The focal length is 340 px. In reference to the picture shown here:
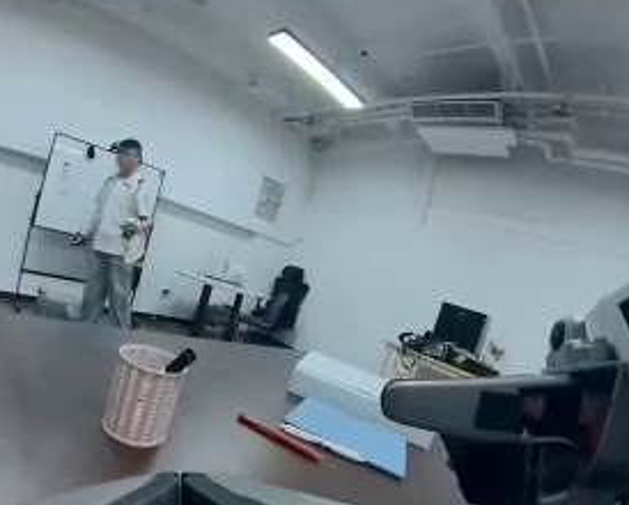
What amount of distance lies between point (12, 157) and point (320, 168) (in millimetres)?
4001

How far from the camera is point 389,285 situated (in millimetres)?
4260

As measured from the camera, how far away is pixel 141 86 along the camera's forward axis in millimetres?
3115

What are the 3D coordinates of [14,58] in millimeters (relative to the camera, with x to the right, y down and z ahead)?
(-2384, -1868, 2111)

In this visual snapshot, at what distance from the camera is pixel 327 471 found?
44.4cm

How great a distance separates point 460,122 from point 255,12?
215.3 cm

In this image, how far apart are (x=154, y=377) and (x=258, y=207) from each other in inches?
170.24

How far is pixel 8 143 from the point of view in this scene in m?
2.165

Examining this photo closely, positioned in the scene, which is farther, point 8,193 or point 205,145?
point 205,145

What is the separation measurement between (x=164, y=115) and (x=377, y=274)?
9.900 feet

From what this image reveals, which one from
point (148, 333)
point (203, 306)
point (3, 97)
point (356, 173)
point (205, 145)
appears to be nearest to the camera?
point (148, 333)

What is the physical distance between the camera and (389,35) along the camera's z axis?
3228mm

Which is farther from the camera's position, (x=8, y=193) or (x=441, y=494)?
(x=8, y=193)

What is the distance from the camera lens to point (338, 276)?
4627 millimetres

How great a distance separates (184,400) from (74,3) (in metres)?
3.843

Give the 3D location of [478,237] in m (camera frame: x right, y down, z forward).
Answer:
(1.765, -0.182, 3.904)

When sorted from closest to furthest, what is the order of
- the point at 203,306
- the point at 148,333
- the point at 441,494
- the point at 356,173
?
the point at 441,494 → the point at 148,333 → the point at 203,306 → the point at 356,173

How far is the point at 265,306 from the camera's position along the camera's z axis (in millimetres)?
4265

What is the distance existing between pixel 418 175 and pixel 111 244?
361.2cm

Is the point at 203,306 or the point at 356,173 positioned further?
the point at 356,173

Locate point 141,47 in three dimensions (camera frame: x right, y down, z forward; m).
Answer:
(-1.585, -2.199, 3.058)

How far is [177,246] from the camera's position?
3.697m

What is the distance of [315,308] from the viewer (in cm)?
465.6
